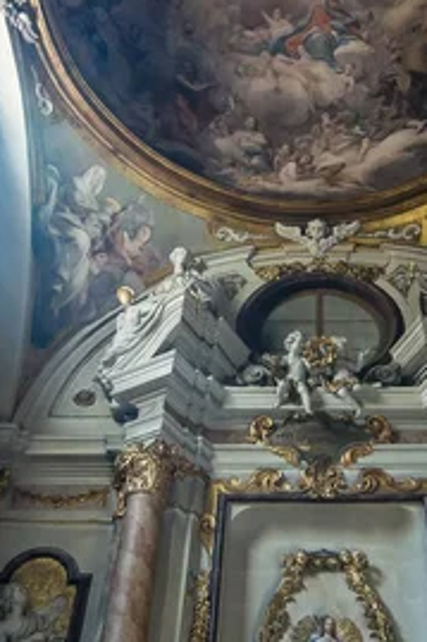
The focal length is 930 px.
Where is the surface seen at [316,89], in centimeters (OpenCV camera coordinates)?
(158, -356, 1414)

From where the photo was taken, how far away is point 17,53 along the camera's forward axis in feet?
40.3

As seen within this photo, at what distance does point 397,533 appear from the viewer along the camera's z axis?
10407 mm

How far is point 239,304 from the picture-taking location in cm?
1321

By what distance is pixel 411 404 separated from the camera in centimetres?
1128

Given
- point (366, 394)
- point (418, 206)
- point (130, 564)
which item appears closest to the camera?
point (130, 564)

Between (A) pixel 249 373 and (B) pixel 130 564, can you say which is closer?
(B) pixel 130 564

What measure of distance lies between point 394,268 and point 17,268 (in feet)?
17.2

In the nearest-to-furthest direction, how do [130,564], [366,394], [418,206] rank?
[130,564]
[366,394]
[418,206]

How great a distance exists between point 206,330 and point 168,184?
2.80m

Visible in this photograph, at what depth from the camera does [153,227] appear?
13.6 m

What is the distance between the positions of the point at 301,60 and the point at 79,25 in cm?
334

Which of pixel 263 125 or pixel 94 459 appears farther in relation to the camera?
pixel 263 125

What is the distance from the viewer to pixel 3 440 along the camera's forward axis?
11.5 meters

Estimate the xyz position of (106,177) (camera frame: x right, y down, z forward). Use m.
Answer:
(-1.49, -2.02, 13.29)

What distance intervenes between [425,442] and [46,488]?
4527mm

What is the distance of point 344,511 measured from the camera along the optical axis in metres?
10.6

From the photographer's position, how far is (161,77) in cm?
1401

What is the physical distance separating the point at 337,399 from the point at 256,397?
101 centimetres

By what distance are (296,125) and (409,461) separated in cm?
586

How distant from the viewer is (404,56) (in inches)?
543

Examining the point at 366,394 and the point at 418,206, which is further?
the point at 418,206

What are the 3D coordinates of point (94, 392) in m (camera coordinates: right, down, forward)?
(-1.53, 0.93, 12.38)
